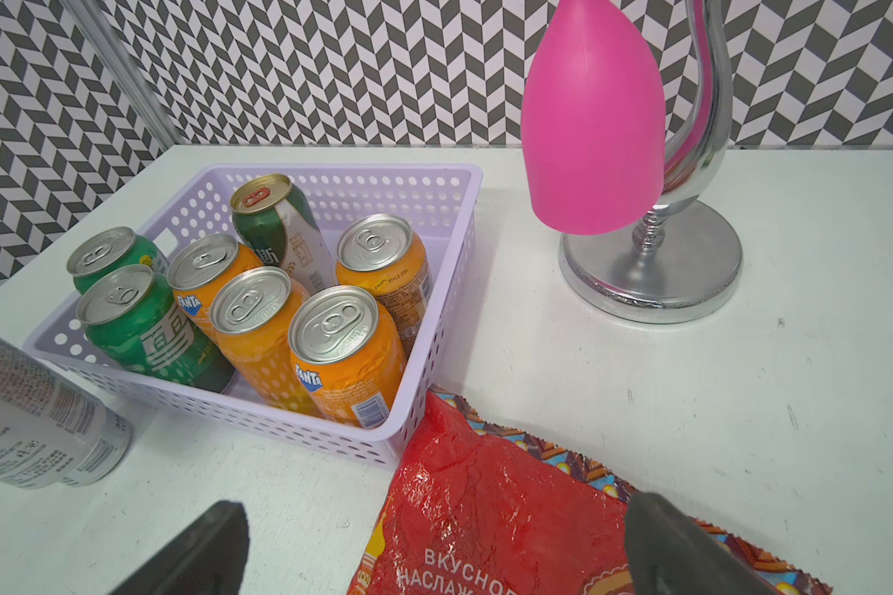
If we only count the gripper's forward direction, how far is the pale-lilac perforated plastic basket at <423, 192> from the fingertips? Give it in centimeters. 32.1 centimeters
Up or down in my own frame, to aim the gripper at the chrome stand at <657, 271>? down
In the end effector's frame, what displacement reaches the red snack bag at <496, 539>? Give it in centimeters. right by 4.4 centimeters, down by 12.1 centimeters, forward by 7.0 centimeters
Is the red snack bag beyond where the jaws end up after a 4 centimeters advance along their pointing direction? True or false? true
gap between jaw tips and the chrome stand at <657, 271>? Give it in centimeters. 31.1 centimeters
